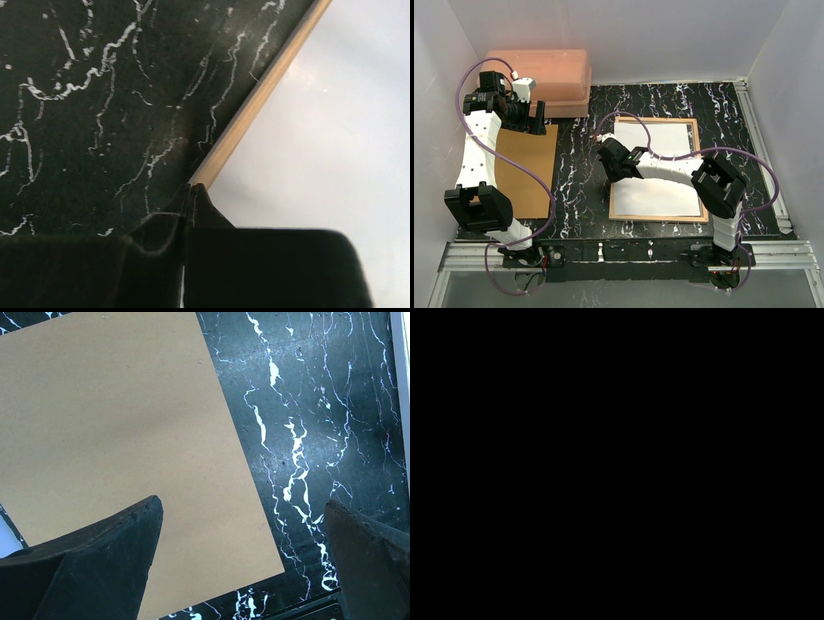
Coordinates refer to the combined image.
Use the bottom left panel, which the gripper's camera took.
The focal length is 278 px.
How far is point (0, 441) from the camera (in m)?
0.32
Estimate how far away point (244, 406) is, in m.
0.35
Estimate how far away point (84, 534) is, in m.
0.09
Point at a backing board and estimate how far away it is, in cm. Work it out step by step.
Position in the image: (108, 427)
Endpoints: (2, 503), (233, 423)
Size in the image = sqrt((233 - 2)**2 + (503 - 423)**2) = 244 px
Physical size ~ 30.4 cm
Distance = focal length * physical size / size in the image = 278 * 30.4 / 244 = 34.6 cm
